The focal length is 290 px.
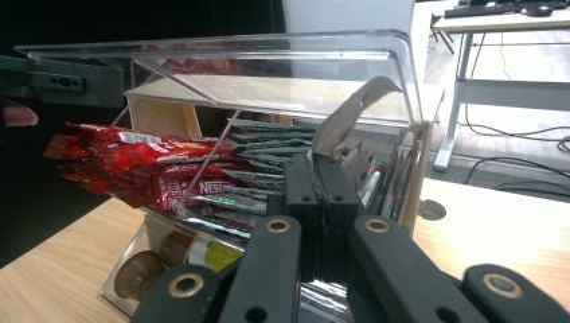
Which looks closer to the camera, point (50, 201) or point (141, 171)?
point (141, 171)

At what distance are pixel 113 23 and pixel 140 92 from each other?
1.23 metres

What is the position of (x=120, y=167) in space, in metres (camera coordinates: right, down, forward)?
(-0.103, 0.004, 0.182)

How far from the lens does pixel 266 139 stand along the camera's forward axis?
207 millimetres

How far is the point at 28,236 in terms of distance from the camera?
1.04 m

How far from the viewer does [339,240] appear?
80 millimetres

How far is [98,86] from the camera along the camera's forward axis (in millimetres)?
175

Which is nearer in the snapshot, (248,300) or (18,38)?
(248,300)

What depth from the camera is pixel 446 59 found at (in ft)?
10.60

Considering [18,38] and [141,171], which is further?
[18,38]

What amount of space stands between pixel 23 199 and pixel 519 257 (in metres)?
1.37

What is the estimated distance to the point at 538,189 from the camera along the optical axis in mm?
1437

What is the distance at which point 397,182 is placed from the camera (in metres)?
0.15

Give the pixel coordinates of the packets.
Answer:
(377, 179)

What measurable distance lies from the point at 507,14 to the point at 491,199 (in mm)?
1332

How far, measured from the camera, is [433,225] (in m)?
0.42

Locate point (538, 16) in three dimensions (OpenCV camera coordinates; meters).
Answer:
(1.030, -0.585, 1.181)

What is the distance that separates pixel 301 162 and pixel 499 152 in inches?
79.82
